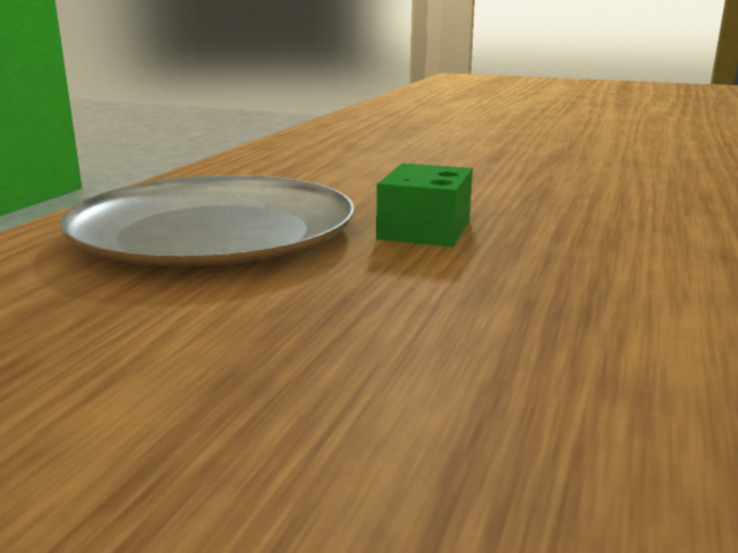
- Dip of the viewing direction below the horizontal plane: 21 deg
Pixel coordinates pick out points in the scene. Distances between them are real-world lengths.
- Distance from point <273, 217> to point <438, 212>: 16.3 cm
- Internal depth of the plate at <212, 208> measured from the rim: 2.0 cm
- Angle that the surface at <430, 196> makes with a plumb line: 0 deg
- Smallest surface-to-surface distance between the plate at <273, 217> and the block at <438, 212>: 2.0 cm
